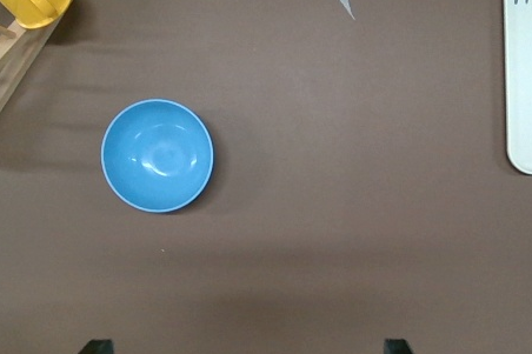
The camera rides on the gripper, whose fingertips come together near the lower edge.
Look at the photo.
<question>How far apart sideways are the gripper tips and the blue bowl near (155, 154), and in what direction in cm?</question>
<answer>left: 14.6</answer>
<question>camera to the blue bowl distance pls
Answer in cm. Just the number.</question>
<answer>57.6</answer>
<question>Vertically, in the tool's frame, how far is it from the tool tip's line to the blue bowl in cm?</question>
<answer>up: 5.4</answer>
